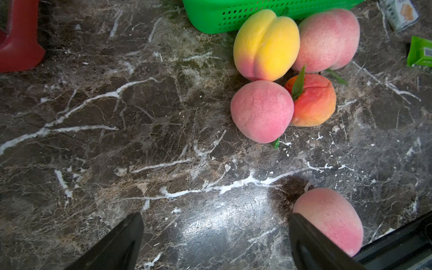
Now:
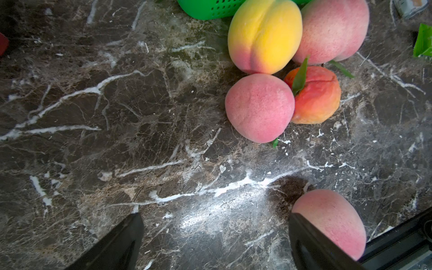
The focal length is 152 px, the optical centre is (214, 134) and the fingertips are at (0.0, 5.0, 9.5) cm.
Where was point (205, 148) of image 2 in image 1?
[211, 148]
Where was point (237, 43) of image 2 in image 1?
[242, 53]
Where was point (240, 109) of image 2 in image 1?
[244, 111]
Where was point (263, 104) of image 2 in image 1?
[265, 107]
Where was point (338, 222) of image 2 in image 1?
[336, 217]
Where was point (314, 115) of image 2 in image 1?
[312, 118]
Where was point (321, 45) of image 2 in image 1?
[317, 55]
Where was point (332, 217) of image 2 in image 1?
[330, 212]
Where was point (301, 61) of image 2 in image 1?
[299, 69]
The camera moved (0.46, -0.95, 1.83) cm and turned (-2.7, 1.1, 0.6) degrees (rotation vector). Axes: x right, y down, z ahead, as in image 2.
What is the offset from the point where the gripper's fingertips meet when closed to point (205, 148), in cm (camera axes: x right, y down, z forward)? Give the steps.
In image 1: (211, 148)
Lens distortion: small
Without the rotation = (211, 148) rotated by (2.7, -1.1, -0.6) degrees = (208, 141)
Disparity in y = 141 - 148 = -7 px, too small to triangulate
Depth ≈ 21.2 cm
Right of the camera = (x - centre x) · depth / focal length = (205 - 214) · 21.2 / 152 = -1.3 cm
Down from the camera = (y - centre y) · depth / focal length = (148 - 134) · 21.2 / 152 = 2.0 cm
Offset = (right, down, depth) - fingertips = (-1.3, 2.0, 21.2) - (0.0, 5.0, 9.5) = (-1.3, -3.0, 11.7) cm
Between the fingers? no
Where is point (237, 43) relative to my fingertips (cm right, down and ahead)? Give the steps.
In image 1: (242, 53)
Lens distortion: small
Without the rotation = (242, 53) rotated by (2.7, -1.1, -0.6) degrees = (239, 44)
Disparity in x = 239 - 237 = 2 px, too small to triangulate
Depth ≈ 17.0 cm
Right of the camera ≈ 2.6 cm
Down from the camera ≈ -9.6 cm
Offset = (right, down, depth) - fingertips = (2.6, -9.6, 17.0) - (0.0, 5.0, 9.5) = (2.6, -14.6, 7.5) cm
Between the fingers? no
